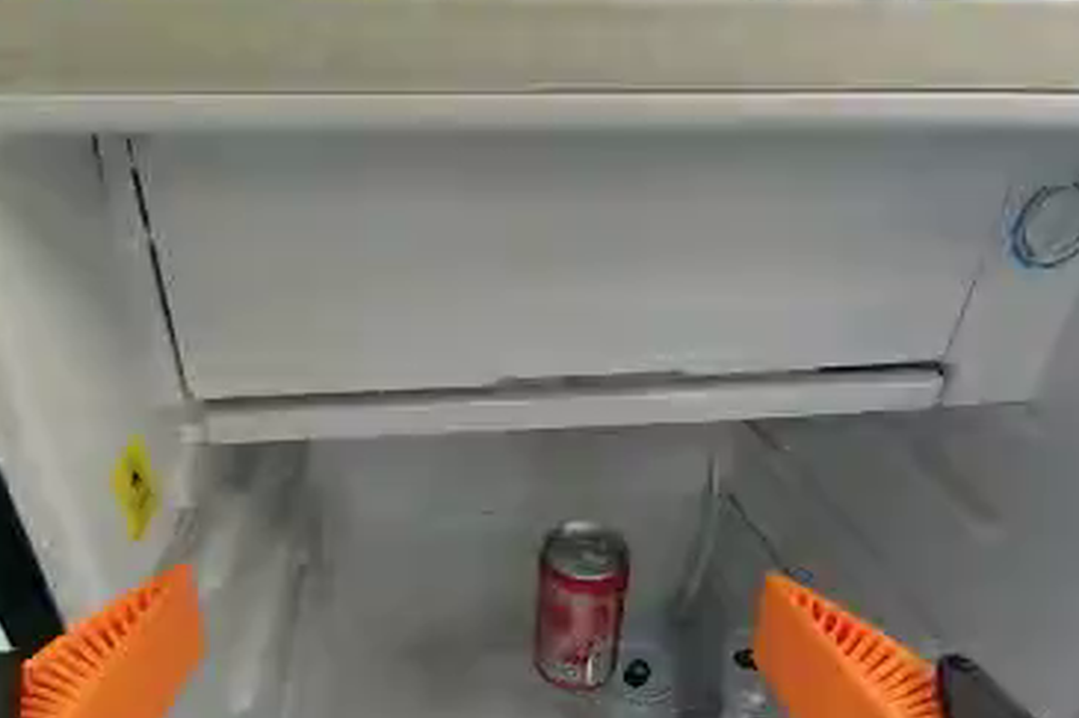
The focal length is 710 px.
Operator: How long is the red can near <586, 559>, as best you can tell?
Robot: 111 millimeters
